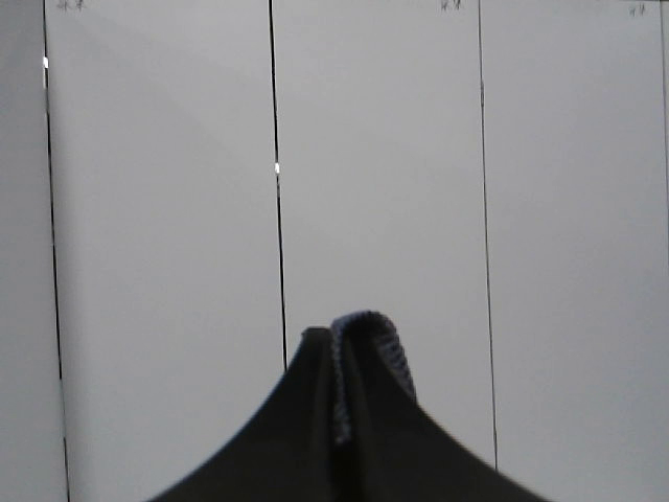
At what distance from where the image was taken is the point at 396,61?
0.966 metres

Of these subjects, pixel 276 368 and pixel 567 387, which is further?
pixel 567 387

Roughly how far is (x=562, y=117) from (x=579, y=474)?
72.1 cm

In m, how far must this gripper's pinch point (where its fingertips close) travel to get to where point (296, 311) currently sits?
0.859

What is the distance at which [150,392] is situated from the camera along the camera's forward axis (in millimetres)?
952

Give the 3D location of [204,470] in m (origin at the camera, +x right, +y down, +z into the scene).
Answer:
(-0.016, 0.031, 0.067)

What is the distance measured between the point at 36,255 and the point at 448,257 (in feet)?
2.441

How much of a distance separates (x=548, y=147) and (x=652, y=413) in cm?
59.5

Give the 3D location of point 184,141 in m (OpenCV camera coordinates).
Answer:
(-0.265, -0.155, 0.925)

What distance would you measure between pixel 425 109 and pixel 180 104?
45.1cm

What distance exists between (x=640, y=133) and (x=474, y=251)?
41.5cm

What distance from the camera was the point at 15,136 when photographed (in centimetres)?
88.9

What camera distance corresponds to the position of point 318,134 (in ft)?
3.119

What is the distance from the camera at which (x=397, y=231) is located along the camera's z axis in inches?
38.70

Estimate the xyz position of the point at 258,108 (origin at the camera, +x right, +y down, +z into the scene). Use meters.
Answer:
(-0.134, -0.218, 0.938)

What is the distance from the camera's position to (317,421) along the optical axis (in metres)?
0.081

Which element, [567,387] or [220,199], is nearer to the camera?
[220,199]

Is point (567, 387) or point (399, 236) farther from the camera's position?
point (567, 387)

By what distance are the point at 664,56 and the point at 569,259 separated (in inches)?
17.68

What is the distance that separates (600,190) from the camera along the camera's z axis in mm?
1037

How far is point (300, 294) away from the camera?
96.7 cm

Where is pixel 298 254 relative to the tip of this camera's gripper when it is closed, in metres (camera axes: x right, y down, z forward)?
(-0.064, 0.018, 0.839)

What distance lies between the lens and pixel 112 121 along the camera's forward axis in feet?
2.989

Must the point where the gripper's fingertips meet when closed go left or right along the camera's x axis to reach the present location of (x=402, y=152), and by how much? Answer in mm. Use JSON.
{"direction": "right", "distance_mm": 133}

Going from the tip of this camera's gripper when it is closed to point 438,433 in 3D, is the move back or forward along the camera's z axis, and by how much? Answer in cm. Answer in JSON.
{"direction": "back", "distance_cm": 4.7}
